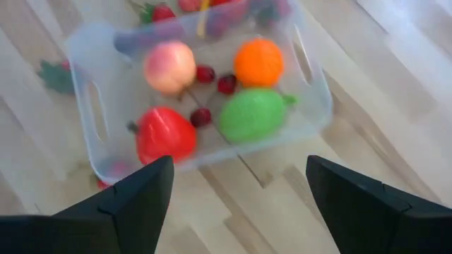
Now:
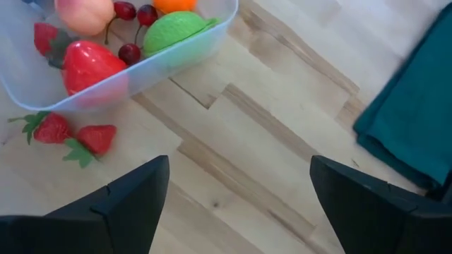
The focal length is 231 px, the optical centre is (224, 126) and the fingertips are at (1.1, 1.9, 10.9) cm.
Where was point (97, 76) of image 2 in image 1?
[168, 145]
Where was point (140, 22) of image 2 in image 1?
[217, 88]
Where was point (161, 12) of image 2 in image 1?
[241, 83]
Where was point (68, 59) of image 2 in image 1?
[145, 125]
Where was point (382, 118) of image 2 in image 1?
out of view
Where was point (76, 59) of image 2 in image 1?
[152, 126]
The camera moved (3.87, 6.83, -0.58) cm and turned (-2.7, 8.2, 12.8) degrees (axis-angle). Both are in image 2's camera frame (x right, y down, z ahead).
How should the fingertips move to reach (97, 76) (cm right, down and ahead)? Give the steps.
In image 1: (168, 145)
Lens distortion: small
With the camera's turn undone = (168, 145) rotated by (2.7, -8.2, -12.8) degrees = (137, 151)
Disparity in y = 151 - 76 = 75 px
Pixels from centre = 151 - 126 = 25 px
Depth = (focal length * move down - pixels from centre * move ahead) / disparity = (231 * 6.83 - 25 * (-0.58)) / 75 = (1577.73 - (-14.5)) / 75 = 1592.23 / 75 = 21.2 cm
Right of the camera = (x - centre x) * depth / focal length = (97 - 224) * 21.2 / 231 = -11.7 cm
Down from the camera = (y - centre y) * depth / focal length = (76 - 126) * 21.2 / 231 = -4.6 cm
From the fingertips = (right, down, depth) - fingertips = (-11.7, -4.6, 21.2) - (1.1, 1.9, 10.9) = (-12.8, -6.5, 10.3) cm
Between the fingers? no
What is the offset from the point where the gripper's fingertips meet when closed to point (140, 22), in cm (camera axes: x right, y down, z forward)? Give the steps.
In image 1: (217, 88)
Lens distortion: small
With the camera's turn undone = (217, 88) rotated by (2.7, -8.2, -12.8) degrees = (174, 82)
Disparity in y = 82 - 22 = 60 px
Pixels from centre = 82 - 126 = -44 px
Depth = (focal length * move down - pixels from centre * move ahead) / disparity = (231 * 6.83 - (-44) * (-0.58)) / 60 = (1577.73 - 25.52) / 60 = 1552.21 / 60 = 25.9 cm
Right of the camera ≈ -9.5 cm
Down from the camera ≈ -11.8 cm
From the fingertips = (right, down, depth) - fingertips = (-9.5, -11.8, 25.9) - (1.1, 1.9, 10.9) = (-10.6, -13.7, 15.0) cm
Between the fingers? no
